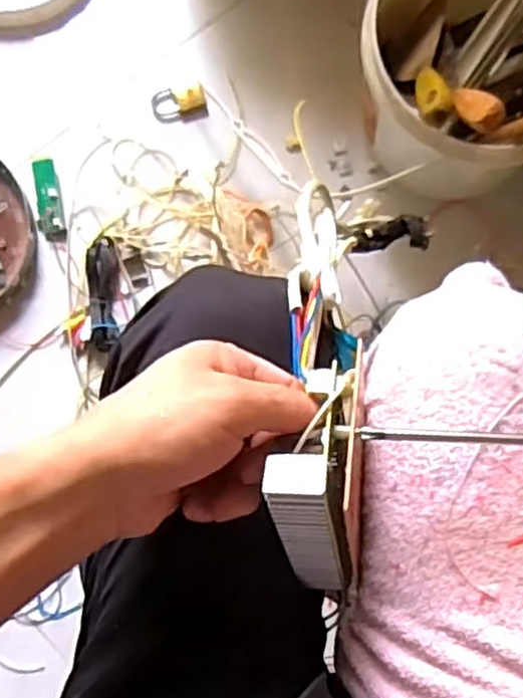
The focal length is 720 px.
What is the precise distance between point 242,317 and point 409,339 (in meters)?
0.095

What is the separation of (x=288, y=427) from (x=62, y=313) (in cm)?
54.7

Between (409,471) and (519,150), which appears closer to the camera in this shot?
(409,471)

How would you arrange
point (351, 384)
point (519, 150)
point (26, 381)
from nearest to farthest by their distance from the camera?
1. point (351, 384)
2. point (519, 150)
3. point (26, 381)

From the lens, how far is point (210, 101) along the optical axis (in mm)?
868

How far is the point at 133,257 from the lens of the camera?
2.736 feet

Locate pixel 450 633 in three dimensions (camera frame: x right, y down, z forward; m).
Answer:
(0.100, 0.151, 0.360)

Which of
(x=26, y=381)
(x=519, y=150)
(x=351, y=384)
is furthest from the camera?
(x=26, y=381)

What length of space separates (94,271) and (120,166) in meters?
0.122

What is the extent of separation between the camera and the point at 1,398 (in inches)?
31.97

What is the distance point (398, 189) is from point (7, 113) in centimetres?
42.7

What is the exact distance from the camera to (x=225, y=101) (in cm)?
86.7

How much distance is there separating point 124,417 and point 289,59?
2.302 ft

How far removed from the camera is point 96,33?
35.25 inches

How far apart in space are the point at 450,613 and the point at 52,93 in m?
0.727

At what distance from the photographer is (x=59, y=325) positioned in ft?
2.709

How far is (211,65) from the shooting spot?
879 mm

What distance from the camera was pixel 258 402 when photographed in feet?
1.052

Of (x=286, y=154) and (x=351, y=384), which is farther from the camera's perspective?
(x=286, y=154)

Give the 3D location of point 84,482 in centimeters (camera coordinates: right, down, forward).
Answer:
(-7.1, 5.5, 29.5)

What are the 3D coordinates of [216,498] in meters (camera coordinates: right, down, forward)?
(-0.021, 0.072, 0.338)

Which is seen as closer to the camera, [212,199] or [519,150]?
[519,150]

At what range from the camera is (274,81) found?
888 mm
